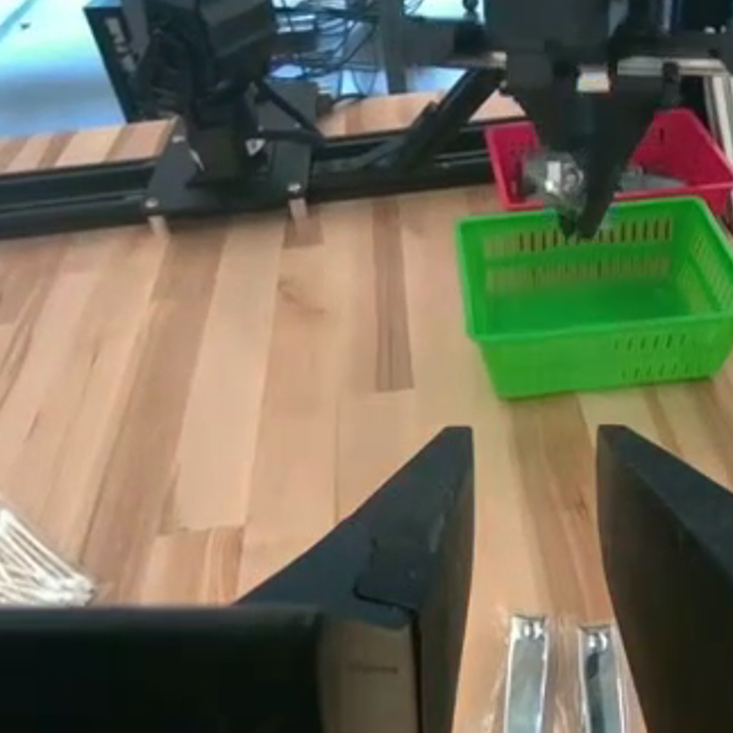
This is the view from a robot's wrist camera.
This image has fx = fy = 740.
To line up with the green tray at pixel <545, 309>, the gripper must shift right.
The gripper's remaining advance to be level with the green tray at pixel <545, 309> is 34.9 cm.
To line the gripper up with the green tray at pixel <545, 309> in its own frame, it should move 3.2 cm to the right and 9.2 cm down.
